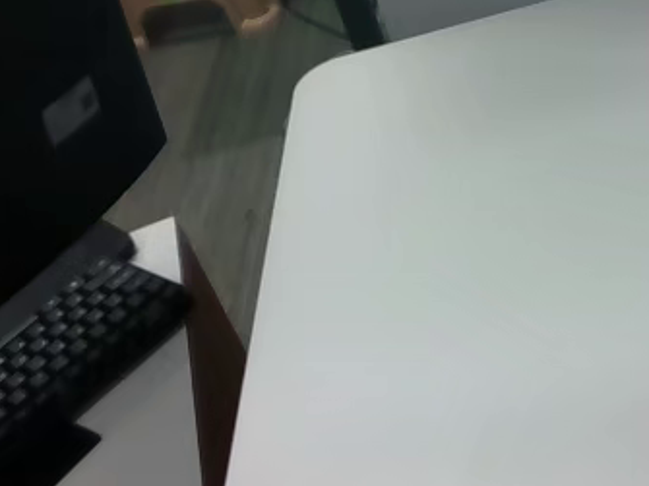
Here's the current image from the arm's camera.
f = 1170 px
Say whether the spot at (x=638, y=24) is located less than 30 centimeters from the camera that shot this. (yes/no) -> no
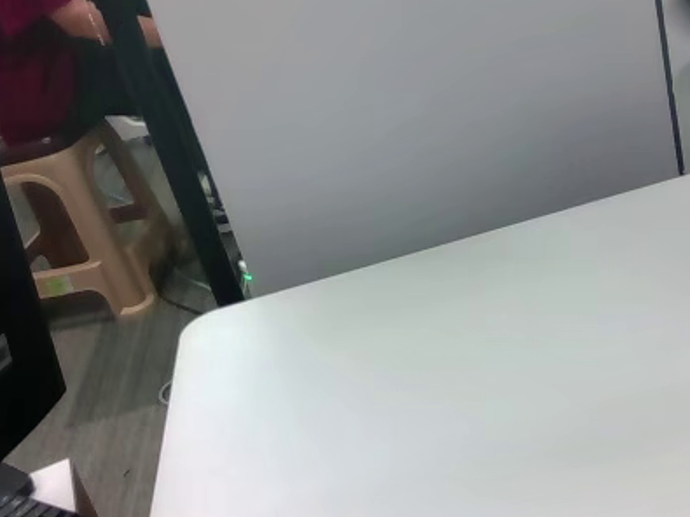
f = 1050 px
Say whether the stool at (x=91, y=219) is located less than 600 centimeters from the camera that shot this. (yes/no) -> yes
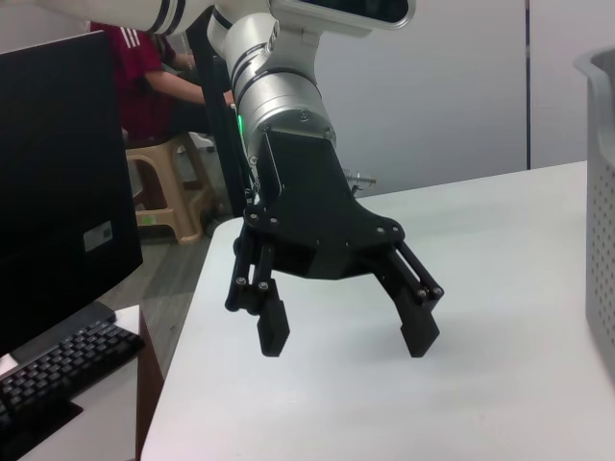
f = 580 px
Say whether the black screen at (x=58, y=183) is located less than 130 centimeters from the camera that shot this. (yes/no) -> yes
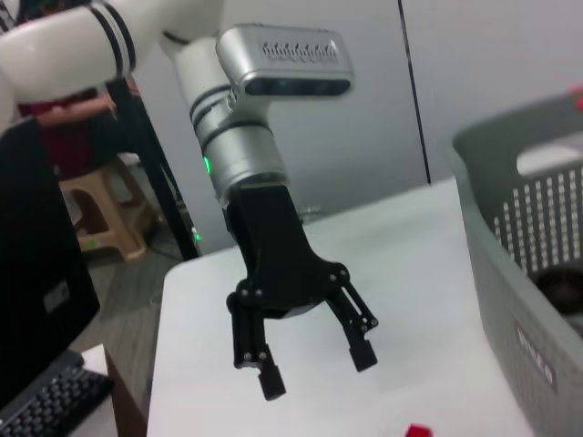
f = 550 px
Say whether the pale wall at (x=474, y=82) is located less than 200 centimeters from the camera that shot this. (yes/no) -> yes
